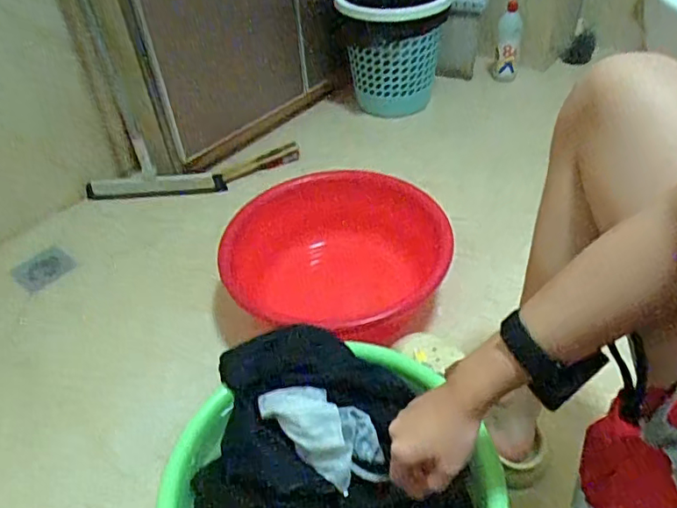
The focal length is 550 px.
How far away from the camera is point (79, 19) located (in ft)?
3.25

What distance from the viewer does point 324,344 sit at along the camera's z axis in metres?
0.71

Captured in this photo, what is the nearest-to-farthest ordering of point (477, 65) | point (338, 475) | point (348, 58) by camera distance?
1. point (338, 475)
2. point (348, 58)
3. point (477, 65)

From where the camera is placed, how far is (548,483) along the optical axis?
0.67 metres

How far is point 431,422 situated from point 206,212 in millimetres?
768

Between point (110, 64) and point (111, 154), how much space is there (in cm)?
21.4

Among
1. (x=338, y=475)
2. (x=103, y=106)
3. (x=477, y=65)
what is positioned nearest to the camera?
(x=338, y=475)

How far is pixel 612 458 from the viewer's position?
16.05 inches

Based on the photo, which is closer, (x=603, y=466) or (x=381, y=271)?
(x=603, y=466)

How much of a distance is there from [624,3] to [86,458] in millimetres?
1617

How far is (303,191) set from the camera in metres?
0.95

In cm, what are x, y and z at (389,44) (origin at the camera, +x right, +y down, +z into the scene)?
(11.1, -45.6, 119.1)

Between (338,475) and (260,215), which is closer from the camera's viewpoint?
(338,475)

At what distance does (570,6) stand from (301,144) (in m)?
0.81

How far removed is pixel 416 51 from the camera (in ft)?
4.12

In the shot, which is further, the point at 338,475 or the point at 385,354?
the point at 385,354

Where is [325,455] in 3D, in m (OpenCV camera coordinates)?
(-0.014, 0.217, 0.592)

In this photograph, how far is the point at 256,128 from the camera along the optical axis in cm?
123.5

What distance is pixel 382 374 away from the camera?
68.1 cm

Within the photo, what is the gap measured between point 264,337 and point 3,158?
73.6cm

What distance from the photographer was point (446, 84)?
4.662 feet

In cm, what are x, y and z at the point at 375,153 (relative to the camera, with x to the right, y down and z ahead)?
(9.4, -25.2, 137.8)

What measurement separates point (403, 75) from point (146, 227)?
0.68m
